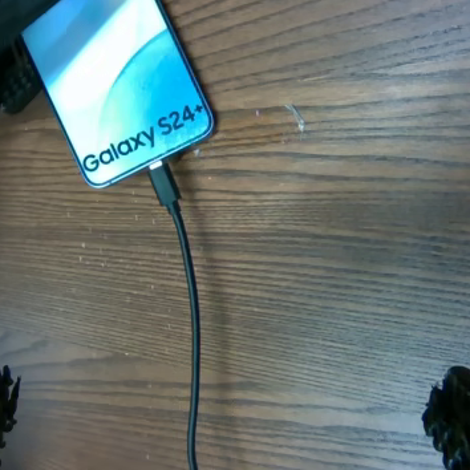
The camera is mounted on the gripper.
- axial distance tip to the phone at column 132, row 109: 170 millimeters
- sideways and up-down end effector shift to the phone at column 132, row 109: left: 56 millimeters, then up: 33 millimeters
